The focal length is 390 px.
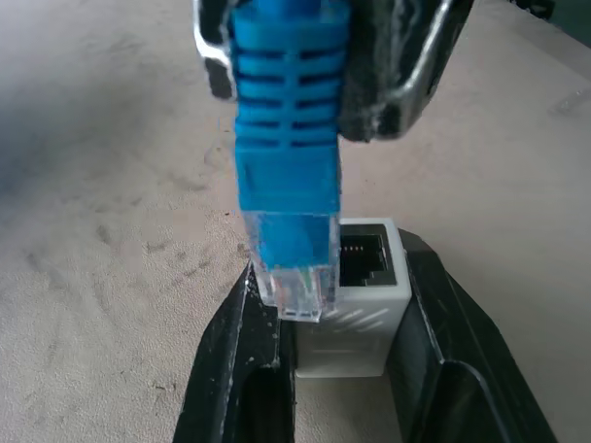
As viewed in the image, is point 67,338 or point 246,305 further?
point 67,338

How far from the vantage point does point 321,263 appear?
60mm

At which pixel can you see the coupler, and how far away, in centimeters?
(360, 292), 7.1 centimeters

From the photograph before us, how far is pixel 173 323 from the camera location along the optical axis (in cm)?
10.0

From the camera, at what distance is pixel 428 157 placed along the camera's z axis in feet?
0.456

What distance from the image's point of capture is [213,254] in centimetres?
11.4

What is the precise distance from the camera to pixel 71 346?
0.097 metres

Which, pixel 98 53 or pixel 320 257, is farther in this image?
pixel 98 53

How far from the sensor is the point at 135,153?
14.4 cm

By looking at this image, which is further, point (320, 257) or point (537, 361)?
point (537, 361)

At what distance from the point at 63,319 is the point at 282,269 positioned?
0.247 feet

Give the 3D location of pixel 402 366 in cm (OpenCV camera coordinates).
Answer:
(2.2, 3.0, 7.7)

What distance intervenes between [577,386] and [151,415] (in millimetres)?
98

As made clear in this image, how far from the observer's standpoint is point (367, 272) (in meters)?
0.079

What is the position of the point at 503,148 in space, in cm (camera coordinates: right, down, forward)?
(7.8, -2.8, 14.2)

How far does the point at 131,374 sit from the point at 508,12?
0.259 metres

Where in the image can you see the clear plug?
[293, 269]

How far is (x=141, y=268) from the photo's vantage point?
11.1 cm

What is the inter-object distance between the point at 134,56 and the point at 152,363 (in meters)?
0.160
